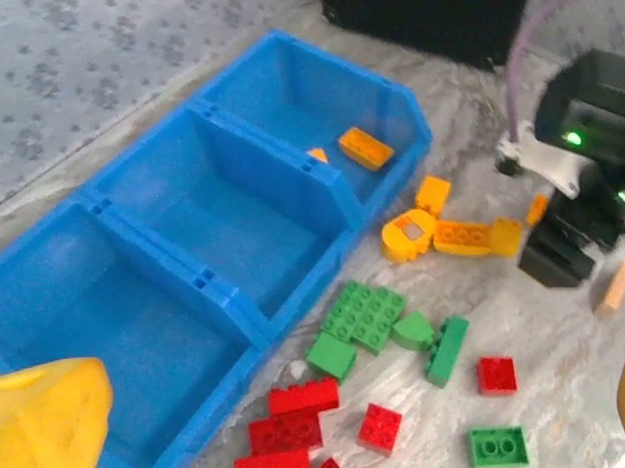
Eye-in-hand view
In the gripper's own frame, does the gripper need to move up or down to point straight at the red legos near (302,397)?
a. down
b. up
a.
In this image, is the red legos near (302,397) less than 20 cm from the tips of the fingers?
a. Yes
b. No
b.
